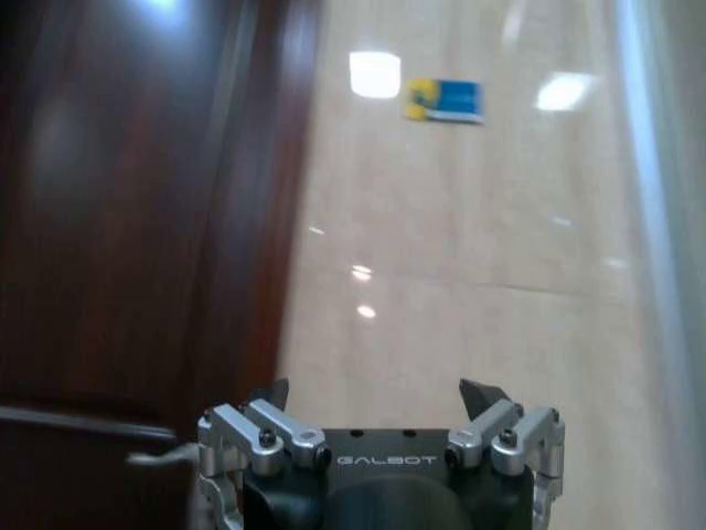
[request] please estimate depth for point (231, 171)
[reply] About 69.5 cm.
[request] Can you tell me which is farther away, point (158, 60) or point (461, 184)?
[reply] Point (158, 60).
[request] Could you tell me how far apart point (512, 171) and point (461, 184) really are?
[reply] About 8.1 cm.
